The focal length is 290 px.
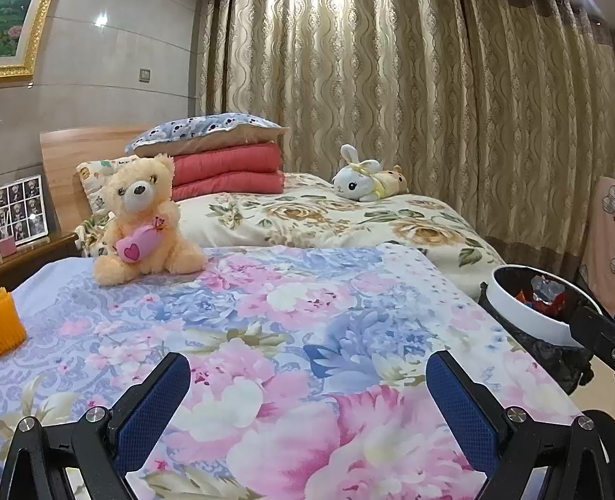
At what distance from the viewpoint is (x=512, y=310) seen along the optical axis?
0.285 m

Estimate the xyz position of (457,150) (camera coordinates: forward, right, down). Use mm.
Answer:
(1480, 881, -603)

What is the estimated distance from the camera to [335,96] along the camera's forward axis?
1.613m

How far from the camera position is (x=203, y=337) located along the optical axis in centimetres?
28.8

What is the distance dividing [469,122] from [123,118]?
196.6 centimetres

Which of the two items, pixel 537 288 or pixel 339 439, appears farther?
pixel 537 288

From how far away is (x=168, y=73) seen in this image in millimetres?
1530

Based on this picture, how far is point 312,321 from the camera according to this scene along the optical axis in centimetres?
32.7

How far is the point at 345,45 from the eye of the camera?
4.784ft

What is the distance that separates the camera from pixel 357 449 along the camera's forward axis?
160 mm

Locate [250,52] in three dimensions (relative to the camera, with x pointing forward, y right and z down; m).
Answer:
(1.622, -0.378, -1.358)

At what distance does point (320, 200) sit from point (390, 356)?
0.680 meters

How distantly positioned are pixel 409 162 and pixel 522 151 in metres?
0.766

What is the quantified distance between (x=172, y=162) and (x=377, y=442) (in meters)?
0.516

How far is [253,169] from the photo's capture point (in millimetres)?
1013

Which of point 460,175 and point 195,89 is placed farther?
point 195,89

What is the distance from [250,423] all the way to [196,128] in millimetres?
1009

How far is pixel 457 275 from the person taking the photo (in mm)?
560

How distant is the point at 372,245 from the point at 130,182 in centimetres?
49.8

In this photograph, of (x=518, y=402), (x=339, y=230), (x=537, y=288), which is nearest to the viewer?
(x=518, y=402)

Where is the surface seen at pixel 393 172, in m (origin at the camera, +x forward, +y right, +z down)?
(1.121, 0.350, -0.320)

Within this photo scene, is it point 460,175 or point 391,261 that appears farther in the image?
point 460,175

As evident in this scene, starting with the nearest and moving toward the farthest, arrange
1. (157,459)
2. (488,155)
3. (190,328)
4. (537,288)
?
(157,459)
(190,328)
(537,288)
(488,155)
